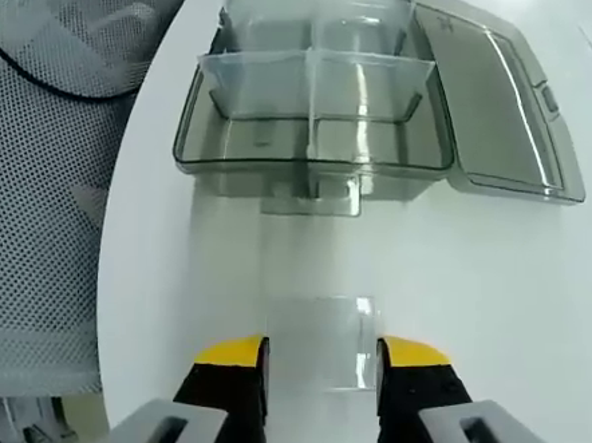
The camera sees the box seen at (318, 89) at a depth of one hundred thirty-four millimetres.
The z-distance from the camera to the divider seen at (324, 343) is one hundred twenty-nine millimetres.
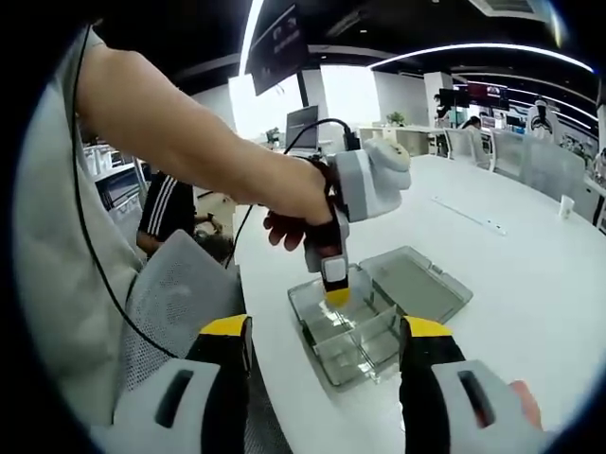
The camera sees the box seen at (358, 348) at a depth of two hundred twenty-six millimetres.
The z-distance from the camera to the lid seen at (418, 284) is two hundred seventy-eight millimetres.
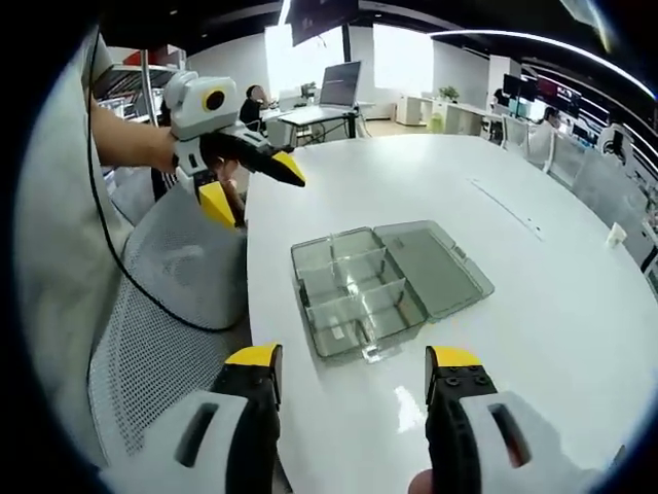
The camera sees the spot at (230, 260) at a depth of three hundred thirty-six millimetres.
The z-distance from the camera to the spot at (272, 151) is two hundred twelve millimetres.
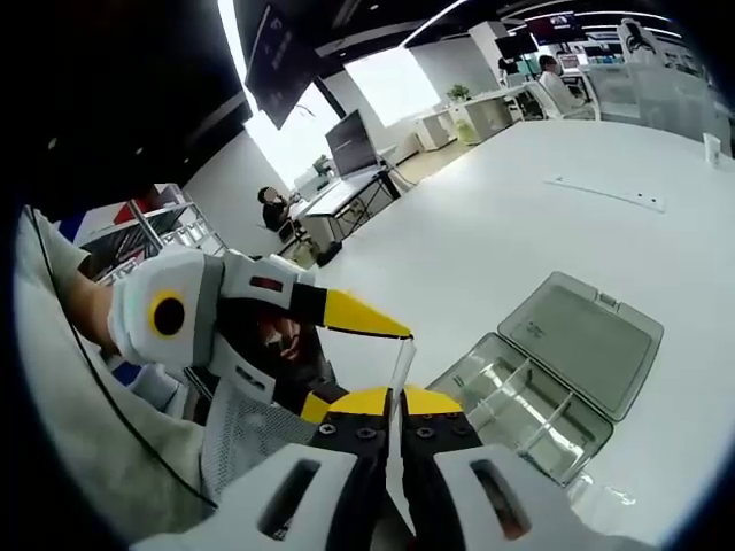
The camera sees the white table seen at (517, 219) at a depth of three hundred ninety-three millimetres.
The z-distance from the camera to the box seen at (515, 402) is one hundred ninety-five millimetres.
